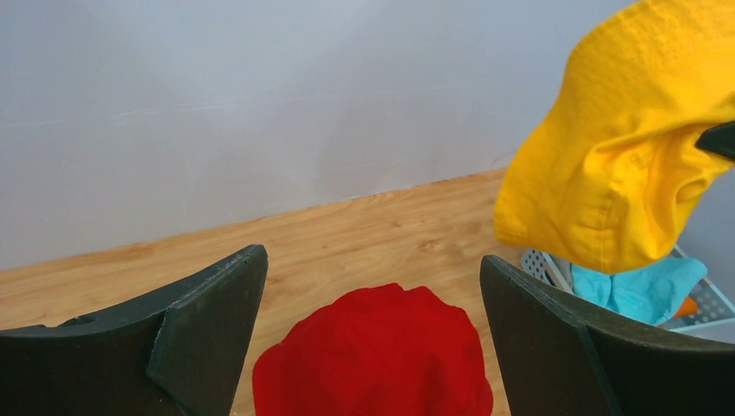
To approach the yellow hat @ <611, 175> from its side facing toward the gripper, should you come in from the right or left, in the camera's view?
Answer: left
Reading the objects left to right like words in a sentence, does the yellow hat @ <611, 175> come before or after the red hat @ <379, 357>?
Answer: after
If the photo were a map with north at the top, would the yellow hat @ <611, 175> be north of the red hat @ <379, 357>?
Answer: yes
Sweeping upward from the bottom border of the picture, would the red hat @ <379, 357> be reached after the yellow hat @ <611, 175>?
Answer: no
